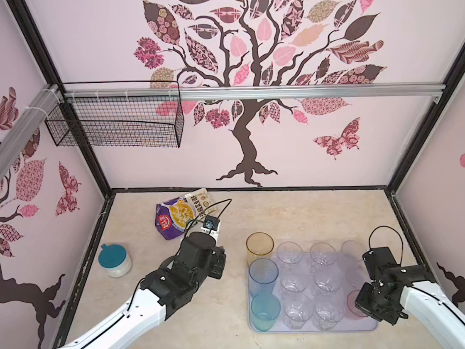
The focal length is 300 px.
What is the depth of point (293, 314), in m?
0.90
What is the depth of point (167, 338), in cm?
86.7
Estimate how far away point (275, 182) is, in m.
1.24
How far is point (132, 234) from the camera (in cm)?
109.8
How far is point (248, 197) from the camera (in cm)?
121.8
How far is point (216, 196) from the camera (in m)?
1.21
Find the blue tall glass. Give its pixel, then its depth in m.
(261, 279), 0.818 m
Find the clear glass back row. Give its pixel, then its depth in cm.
(328, 280), 90.2 cm
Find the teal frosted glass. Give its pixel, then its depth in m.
(264, 308), 0.888 m
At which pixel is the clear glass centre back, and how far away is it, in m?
(329, 313), 0.893 m
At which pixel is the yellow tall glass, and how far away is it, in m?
(261, 245), 0.905 m
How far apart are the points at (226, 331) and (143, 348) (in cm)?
24.0
